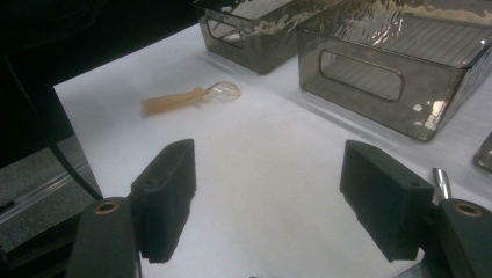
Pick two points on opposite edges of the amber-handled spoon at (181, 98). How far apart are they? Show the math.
Actual span ≈ 12.4 cm
Opposite edges: (142, 106), (237, 88)
Span in pixels = sqrt((237 - 142)^2 + (106 - 88)^2) = 97 px
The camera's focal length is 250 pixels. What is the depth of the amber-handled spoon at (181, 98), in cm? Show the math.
Distance = focal length * actual span / span in pixels = 250 * 12.4 / 97 = 32.0 cm
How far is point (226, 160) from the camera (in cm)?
25.0
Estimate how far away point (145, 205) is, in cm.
6.6
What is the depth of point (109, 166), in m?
0.273
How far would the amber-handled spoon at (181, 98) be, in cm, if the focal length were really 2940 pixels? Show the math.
Distance = focal length * actual span / span in pixels = 2940 * 12.4 / 97 = 375.8 cm
